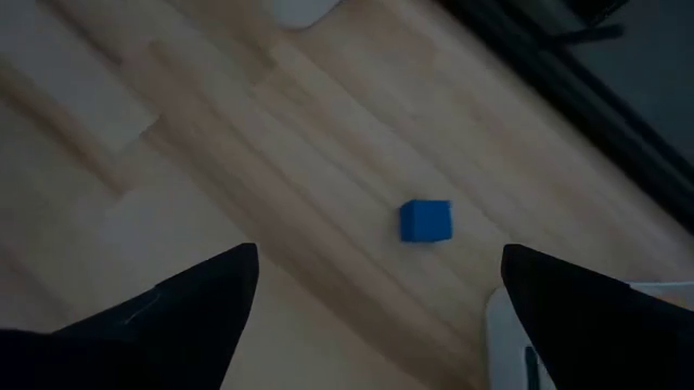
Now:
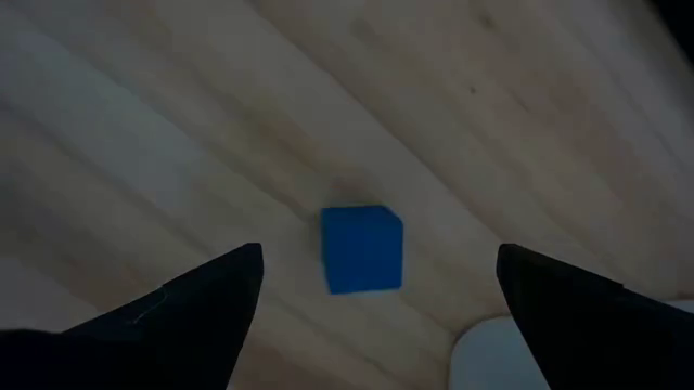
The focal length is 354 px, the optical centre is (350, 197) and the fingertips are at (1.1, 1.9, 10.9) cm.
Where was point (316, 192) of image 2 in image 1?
[395, 191]
